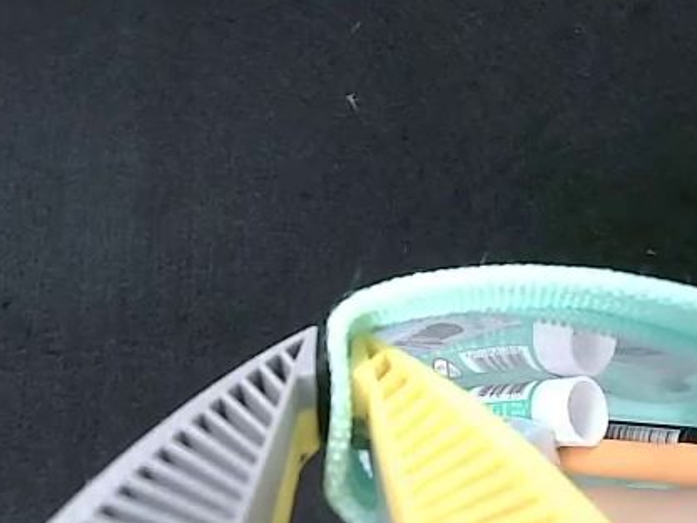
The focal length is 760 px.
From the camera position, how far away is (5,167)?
30.3cm

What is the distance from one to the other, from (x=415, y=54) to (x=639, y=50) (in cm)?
8.9

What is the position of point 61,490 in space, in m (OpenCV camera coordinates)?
(-0.107, 0.085, 0.292)

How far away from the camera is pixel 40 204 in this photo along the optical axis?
30.0 centimetres

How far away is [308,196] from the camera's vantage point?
0.295m

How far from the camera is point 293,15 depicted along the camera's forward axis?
30.5cm

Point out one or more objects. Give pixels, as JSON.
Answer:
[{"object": "orange wooden pencil", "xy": [654, 465]}, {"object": "white-capped tube", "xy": [570, 411]}, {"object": "mint-green zip pouch", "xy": [604, 286]}]

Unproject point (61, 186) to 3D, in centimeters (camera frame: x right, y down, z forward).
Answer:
(-11.2, -3.0, 30.0)

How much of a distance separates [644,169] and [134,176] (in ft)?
0.652

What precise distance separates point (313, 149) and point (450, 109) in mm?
56

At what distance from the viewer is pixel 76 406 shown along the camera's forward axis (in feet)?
0.956

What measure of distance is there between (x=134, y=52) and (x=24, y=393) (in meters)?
0.139

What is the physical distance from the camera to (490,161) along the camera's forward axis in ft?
0.964

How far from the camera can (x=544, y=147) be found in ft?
0.964

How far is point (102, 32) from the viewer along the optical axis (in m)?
0.308
